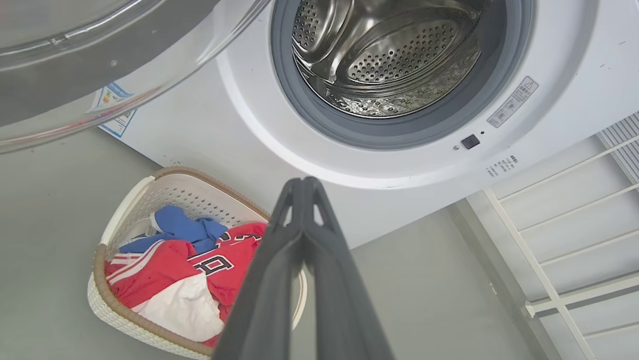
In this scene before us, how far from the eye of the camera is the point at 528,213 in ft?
5.682

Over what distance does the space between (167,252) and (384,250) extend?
79.2 centimetres

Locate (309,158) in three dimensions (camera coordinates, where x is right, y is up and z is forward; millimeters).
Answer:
(-20, 41, 549)

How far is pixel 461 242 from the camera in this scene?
1.662 metres

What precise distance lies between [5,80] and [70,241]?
34.1cm

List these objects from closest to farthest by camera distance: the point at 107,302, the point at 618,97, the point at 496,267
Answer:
the point at 107,302
the point at 618,97
the point at 496,267

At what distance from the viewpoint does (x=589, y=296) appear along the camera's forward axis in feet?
4.799

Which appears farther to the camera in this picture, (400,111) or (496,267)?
(496,267)

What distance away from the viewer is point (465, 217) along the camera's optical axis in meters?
1.894

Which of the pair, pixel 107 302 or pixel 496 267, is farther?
pixel 496 267

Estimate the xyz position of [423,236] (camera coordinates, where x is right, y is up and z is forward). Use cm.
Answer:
(46.7, -25.7, 135.1)

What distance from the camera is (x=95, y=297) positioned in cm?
33.7

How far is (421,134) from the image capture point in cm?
49.6

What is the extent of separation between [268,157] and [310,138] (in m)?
0.085

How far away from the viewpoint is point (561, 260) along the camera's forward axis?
5.182 ft

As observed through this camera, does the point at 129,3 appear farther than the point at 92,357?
No

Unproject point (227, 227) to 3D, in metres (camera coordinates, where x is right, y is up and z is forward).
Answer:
(-0.180, -0.092, 0.579)

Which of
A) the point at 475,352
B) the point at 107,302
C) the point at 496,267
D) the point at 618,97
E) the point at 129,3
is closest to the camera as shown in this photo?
the point at 129,3

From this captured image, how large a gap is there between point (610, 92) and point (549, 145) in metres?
0.104

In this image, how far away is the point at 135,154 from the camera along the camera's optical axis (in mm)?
585

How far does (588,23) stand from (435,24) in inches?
17.34

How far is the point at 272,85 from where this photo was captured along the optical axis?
459mm

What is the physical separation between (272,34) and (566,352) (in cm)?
214.0
